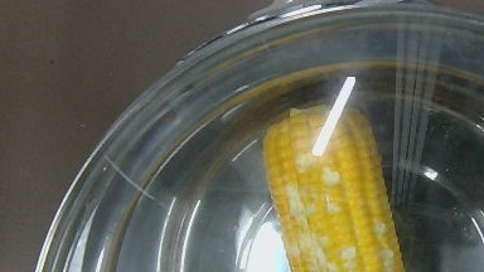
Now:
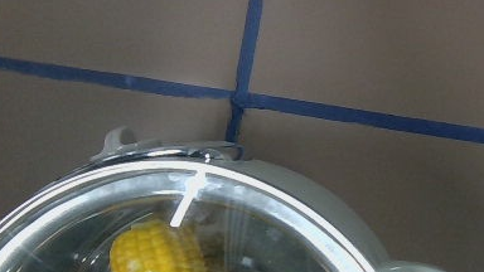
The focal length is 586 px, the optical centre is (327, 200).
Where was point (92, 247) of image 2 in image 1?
[245, 136]
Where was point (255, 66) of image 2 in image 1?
out of view
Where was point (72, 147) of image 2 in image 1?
[180, 23]
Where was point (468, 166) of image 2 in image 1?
out of view
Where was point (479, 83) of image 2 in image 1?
out of view
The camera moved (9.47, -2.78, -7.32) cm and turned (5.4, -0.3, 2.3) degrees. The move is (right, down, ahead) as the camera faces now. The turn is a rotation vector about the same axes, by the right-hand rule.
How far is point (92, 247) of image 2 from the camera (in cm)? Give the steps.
Match in image 1: (245, 136)
Lens distortion: small
Without the rotation = (245, 136) rotated by (-5.4, 0.3, -2.3) degrees = (247, 195)
Parallax in x = 247 - 92 = 155 px
Pixels from centre = 247 - 327 = -80 px
Depth = (focal length × move right - pixels from centre × move ahead) / parallax = (586 × 9.47 - (-80) × (-7.32)) / 155 = (5549.42 - 585.6) / 155 = 4963.82 / 155 = 32.0 cm
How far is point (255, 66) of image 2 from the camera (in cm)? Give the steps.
Match in image 1: out of view, so can't triangulate
Depth ≈ 40.1 cm
